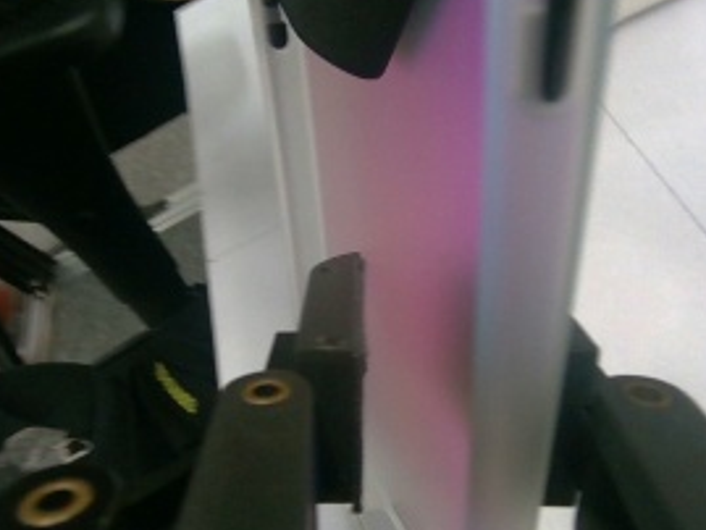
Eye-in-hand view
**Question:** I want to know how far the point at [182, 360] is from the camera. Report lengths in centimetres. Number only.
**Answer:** 35.4

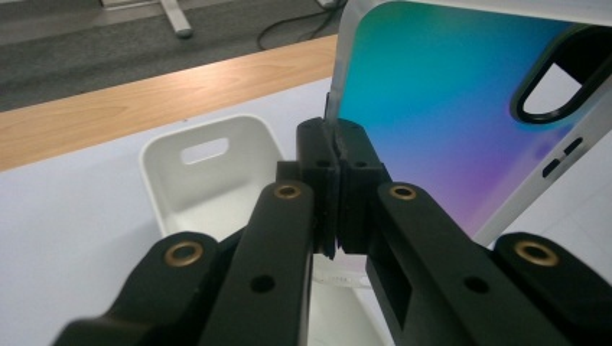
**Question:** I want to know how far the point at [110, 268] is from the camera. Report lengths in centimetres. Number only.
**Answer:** 26.2

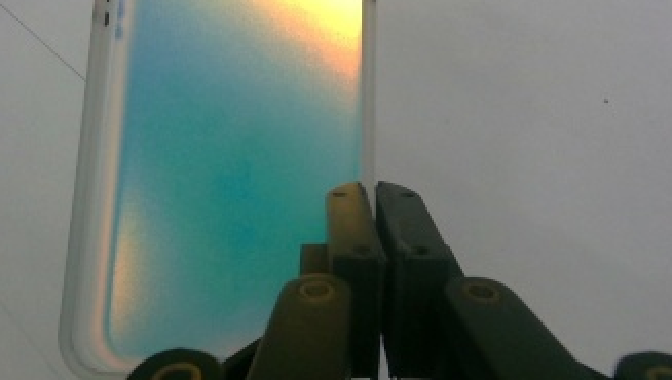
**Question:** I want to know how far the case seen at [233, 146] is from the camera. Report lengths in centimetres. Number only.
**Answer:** 11.7

